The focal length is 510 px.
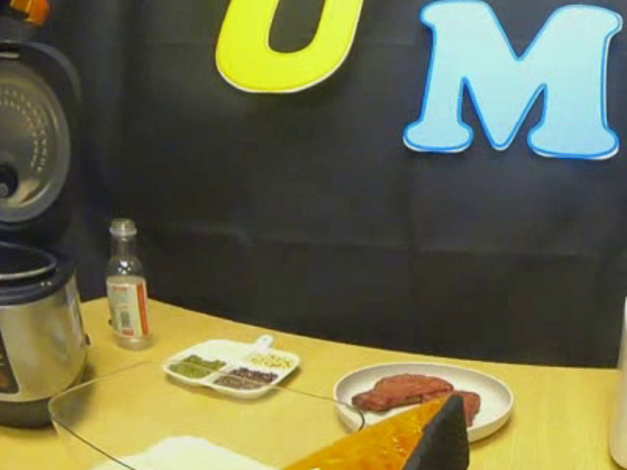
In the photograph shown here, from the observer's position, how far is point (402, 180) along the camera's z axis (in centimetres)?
80.2

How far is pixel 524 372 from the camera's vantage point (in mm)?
628

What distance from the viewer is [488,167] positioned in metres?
0.752

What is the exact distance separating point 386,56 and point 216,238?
469 mm

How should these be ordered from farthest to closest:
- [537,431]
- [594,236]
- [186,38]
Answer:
[186,38] → [594,236] → [537,431]

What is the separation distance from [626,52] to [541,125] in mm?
218

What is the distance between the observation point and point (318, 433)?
1.622 feet

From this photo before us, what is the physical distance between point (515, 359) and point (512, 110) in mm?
469

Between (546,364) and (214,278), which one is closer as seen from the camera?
(546,364)

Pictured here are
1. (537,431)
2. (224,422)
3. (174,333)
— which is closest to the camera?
(537,431)

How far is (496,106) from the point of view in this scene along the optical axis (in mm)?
742

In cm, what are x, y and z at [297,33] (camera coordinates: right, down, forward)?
(-6.0, -39.1, 84.9)

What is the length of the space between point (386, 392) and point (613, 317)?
16.69 inches

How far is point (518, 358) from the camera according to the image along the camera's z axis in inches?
29.64

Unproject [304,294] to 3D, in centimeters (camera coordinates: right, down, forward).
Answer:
(-2.1, 11.3, 87.6)

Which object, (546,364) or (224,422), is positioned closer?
(224,422)

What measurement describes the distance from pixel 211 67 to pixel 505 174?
0.600 meters

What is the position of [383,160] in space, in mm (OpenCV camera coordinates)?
(114, -137, 811)

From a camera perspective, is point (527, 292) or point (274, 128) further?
point (274, 128)

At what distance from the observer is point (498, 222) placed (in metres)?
0.750

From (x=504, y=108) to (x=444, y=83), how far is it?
0.111m

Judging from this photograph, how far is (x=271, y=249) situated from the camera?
2.925ft

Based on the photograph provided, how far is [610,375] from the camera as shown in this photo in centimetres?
57.3
